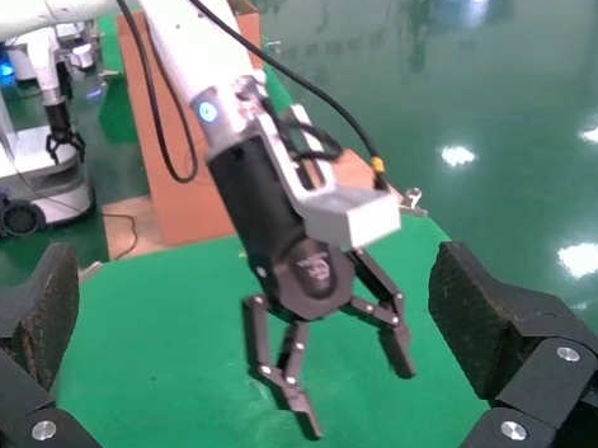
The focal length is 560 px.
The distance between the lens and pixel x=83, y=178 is 1.95 metres.
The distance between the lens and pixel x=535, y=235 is 1.59 metres.
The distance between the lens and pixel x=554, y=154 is 1.93 metres.
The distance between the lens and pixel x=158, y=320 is 0.70 metres.
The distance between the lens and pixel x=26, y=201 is 1.83 metres.
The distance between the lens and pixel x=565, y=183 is 1.79 metres.
